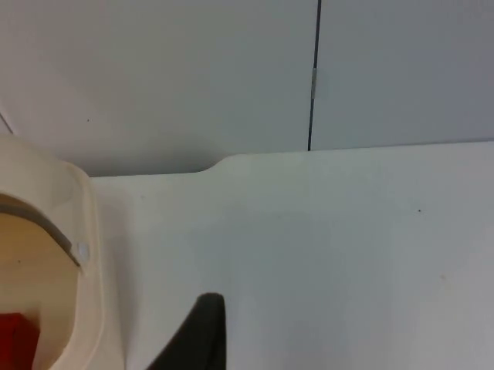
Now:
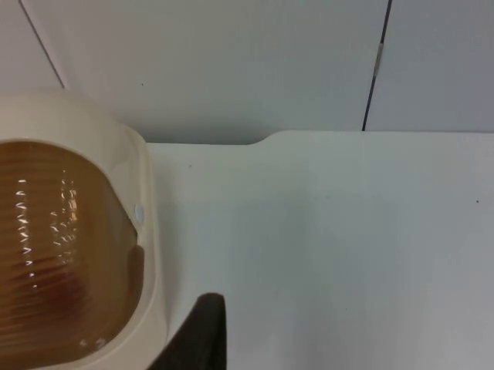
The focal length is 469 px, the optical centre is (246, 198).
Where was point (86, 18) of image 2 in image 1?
[24, 60]
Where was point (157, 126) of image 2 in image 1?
[107, 158]
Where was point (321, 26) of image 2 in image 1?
[256, 55]
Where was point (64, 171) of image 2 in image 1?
[0, 215]
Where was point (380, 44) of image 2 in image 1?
[314, 68]
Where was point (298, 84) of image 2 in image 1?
[241, 110]
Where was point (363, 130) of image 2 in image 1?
[309, 150]
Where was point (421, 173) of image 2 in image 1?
[365, 188]
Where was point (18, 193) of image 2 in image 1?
out of view
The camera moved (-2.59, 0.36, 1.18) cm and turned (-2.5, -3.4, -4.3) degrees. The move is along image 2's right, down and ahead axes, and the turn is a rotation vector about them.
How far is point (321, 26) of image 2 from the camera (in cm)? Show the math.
Match in image 1: (256, 55)
Lens distortion: small
With the camera's turn undone = (256, 55) rotated by (2.5, 3.4, 4.3) degrees = (296, 34)
Shift in x = 296 - 321 = -25 px
Pixels from centre = 296 - 246 = 50 px
Depth = (focal length * move right - pixels from centre * move ahead) / shift = (469 * (-2.59) - 50 * 1.18) / (-25) = (-1214.71 - 59) / (-25) = -1273.71 / (-25) = 50.9 cm
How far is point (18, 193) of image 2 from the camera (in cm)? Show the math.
Match in image 1: out of view, so can't triangulate
Depth by eye: about 33.4 cm
